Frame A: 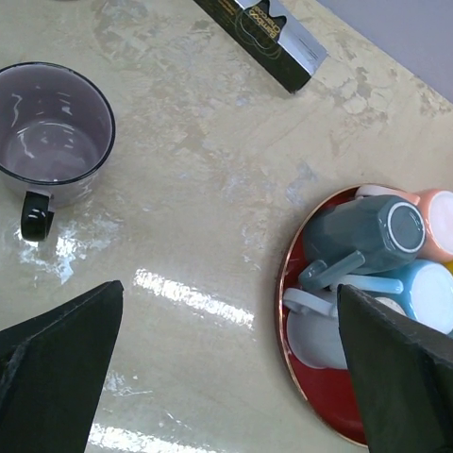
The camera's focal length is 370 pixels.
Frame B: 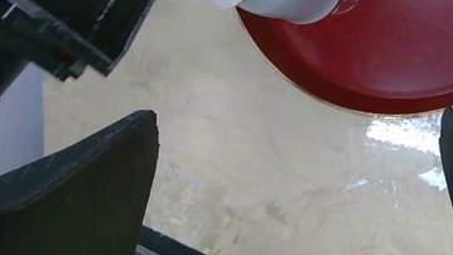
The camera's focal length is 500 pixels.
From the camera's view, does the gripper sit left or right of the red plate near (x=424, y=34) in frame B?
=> left
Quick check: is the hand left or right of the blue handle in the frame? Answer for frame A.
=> left
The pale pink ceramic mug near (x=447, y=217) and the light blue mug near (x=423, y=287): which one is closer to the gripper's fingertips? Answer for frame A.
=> light blue mug
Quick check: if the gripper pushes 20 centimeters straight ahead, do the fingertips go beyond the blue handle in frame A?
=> yes
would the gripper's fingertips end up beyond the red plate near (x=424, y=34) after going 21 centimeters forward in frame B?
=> yes
